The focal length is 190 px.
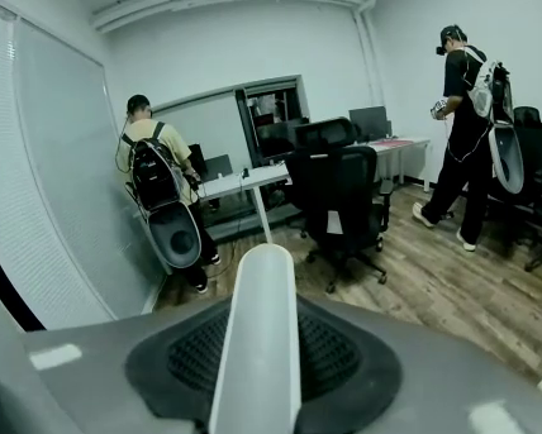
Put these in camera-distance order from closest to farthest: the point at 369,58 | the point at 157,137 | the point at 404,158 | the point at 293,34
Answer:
the point at 157,137, the point at 293,34, the point at 369,58, the point at 404,158

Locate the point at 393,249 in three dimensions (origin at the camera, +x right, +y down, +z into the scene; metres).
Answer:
(1.082, 0.305, 1.551)

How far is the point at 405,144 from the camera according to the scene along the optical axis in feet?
6.37

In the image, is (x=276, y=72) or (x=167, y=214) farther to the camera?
(x=276, y=72)

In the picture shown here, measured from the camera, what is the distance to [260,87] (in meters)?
2.14

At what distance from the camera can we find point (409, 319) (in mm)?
965

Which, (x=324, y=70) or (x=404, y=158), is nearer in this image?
(x=324, y=70)

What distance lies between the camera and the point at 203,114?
2.07m

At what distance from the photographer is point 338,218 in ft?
3.67

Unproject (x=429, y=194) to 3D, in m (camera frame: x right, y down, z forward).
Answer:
(2.187, -0.275, 2.214)

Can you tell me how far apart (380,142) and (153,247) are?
3035 millimetres

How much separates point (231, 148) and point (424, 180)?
273.7cm

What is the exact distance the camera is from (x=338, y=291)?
1.33m

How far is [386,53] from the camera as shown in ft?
6.52

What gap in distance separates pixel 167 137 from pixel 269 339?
154.0 centimetres

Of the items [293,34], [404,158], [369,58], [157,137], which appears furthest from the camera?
[404,158]

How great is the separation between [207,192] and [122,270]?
983 mm

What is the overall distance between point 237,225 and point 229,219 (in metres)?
0.29

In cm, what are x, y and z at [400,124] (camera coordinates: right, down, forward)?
(194.2, -133.5, 236.2)

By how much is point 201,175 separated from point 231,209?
39.53 inches

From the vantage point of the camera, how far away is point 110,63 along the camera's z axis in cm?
141.0

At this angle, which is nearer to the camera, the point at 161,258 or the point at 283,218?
the point at 161,258

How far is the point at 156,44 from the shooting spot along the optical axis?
1524mm
